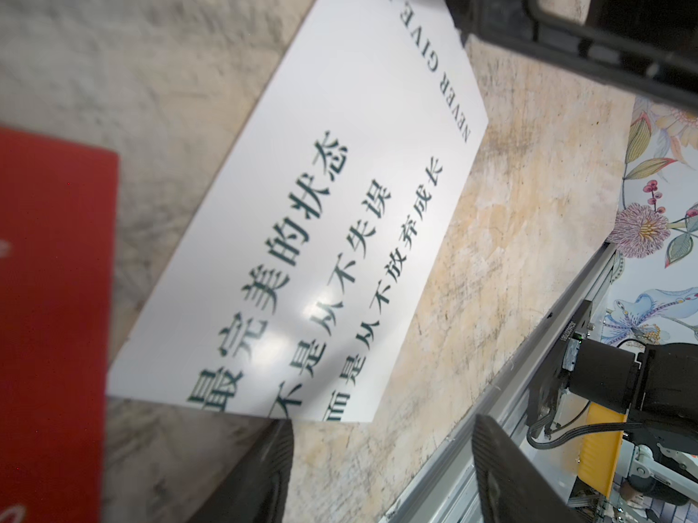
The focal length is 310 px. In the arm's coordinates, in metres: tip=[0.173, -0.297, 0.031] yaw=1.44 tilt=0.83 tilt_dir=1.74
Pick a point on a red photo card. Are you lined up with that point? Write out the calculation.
Red photo card: pixel (31, 187)
Where the gripper would land, going straight down: (336, 397)
Offset right in the picture ≈ -0.061 m
Offset up in the picture ≈ 0.071 m
Picture right, in the arm's axes = (cos(yaw), sin(yaw)) = (cos(1.44), sin(1.44)) = (0.130, 0.991)
Picture up, in the arm's axes = (-sin(yaw), cos(yaw)) = (-0.991, 0.130)
Move = offset right × picture right + offset up × picture up = -0.061 × (0.130, 0.991) + 0.071 × (-0.991, 0.130) = (-0.078, -0.051) m
Goal = tip + move = (0.173, -0.297) + (-0.078, -0.051) = (0.095, -0.348) m
Length of the move = √((-0.078)² + (-0.051)²) = 0.093 m
Lined up (within 0.02 m)? 0.093 ≥ 0.02, so no
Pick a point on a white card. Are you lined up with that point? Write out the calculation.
White card: pixel (365, 126)
Where the gripper would land, going straight down: (336, 397)
Offset right in the picture ≈ 0.014 m
Offset up in the picture ≈ 0.088 m
Picture right, in the arm's axes = (cos(yaw), sin(yaw)) = (cos(1.44), sin(1.44)) = (0.130, 0.991)
Picture up, in the arm's axes = (-sin(yaw), cos(yaw)) = (-0.991, 0.130)
Move = offset right × picture right + offset up × picture up = 0.014 × (0.130, 0.991) + 0.088 × (-0.991, 0.130) = (-0.085, 0.025) m
Goal = tip + move = (0.173, -0.297) + (-0.085, 0.025) = (0.088, -0.272) m
Length of the move = √((-0.085)² + 0.025²) = 0.089 m
Lined up (within 0.02 m)? 0.089 ≥ 0.02, so no
